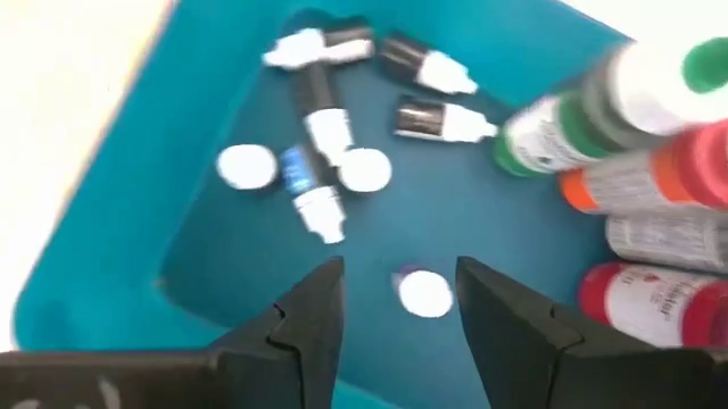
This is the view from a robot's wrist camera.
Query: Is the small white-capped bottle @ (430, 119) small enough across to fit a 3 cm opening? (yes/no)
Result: yes
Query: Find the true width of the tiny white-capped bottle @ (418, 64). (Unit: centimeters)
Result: about 1.7 cm
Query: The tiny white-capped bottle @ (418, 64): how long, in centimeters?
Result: about 5.0 cm
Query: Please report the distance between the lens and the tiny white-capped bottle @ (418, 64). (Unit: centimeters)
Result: about 17.1 cm
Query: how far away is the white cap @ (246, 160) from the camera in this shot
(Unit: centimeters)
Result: about 14.2 cm
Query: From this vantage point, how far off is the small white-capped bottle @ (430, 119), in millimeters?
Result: about 169 mm
